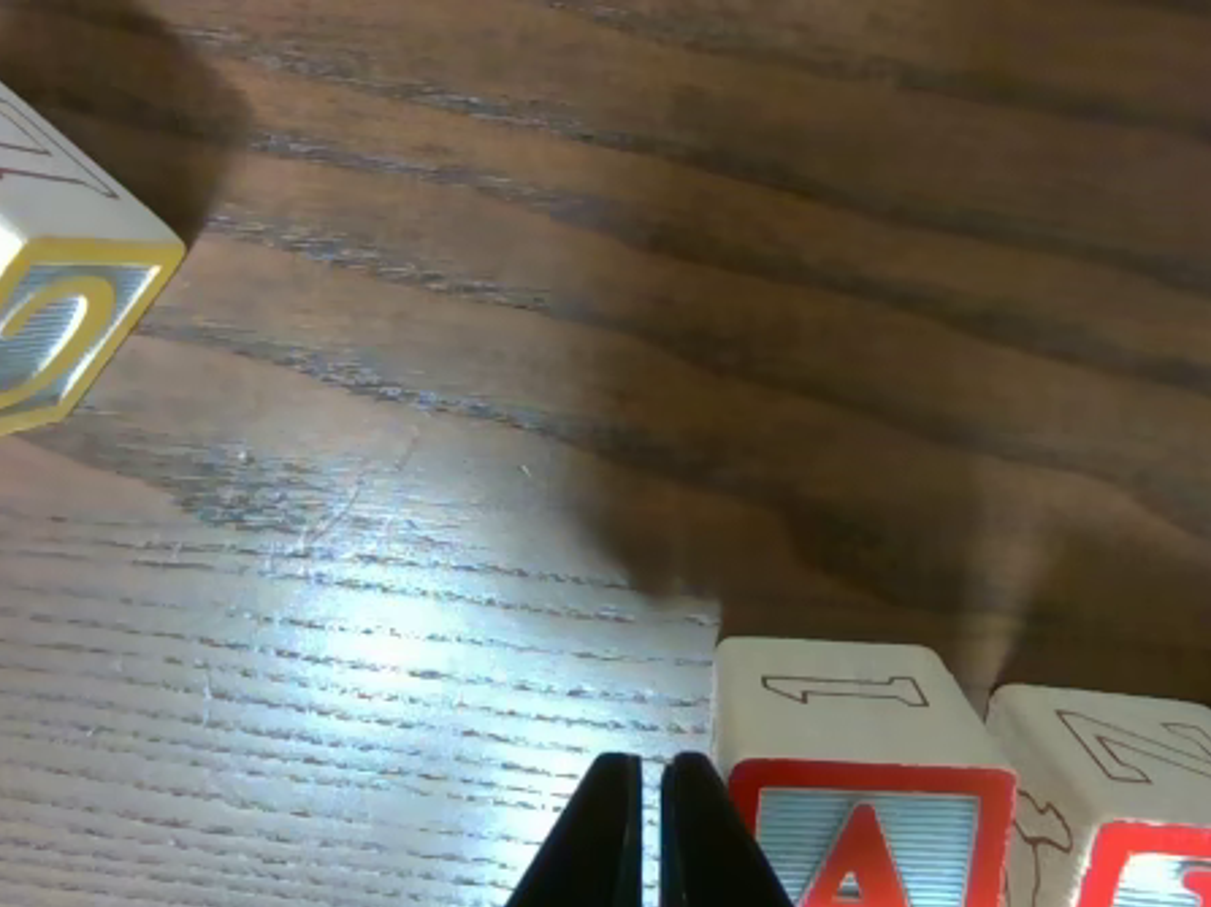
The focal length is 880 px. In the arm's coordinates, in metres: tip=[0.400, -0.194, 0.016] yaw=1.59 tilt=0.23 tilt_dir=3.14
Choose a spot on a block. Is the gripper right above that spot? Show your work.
Block: at (862, 767)
Where the gripper would land: (633, 698)
Error right in the image ≈ 0.023 m
Error up in the image ≈ 0.007 m, ignoring height (the point only appears below the landing spot because of the viewpoint)
Image right, in the arm's axes = (cos(yaw), sin(yaw)) = (cos(1.59), sin(1.59)) = (-0.019, 1.000)
Image up, in the arm's axes = (-sin(yaw), cos(yaw)) = (-1.000, -0.019)
Move = error right × image right + error up × image up = 0.023 × (-0.019, 1.000) + 0.007 × (-1.000, -0.019) = (-0.007, 0.023) m
Goal = tip + move = (0.400, -0.194) + (-0.007, 0.023) = (0.393, -0.171) m
Length of the move = √((-0.007)² + 0.023²) = 0.024 m
Lined up (within 0.02 m)? 0.024 ≥ 0.02, so no
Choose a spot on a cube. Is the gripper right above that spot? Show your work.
Cube: at (1187, 870)
Where the gripper would land: (633, 698)
Error right in the image ≈ 0.056 m
Error up in the image ≈ -0.003 m
Image right, in the arm's axes = (cos(yaw), sin(yaw)) = (cos(1.59), sin(1.59)) = (-0.019, 1.000)
Image up, in the arm's axes = (-sin(yaw), cos(yaw)) = (-1.000, -0.019)
Move = error right × image right + error up × image up = 0.056 × (-0.019, 1.000) + (-0.003) × (-1.000, -0.019) = (0.002, 0.056) m
Goal = tip + move = (0.400, -0.194) + (0.002, 0.056) = (0.402, -0.138) m
Length of the move = √(0.002² + 0.056²) = 0.056 m
Lined up (within 0.02 m)? 0.056 ≥ 0.02, so no
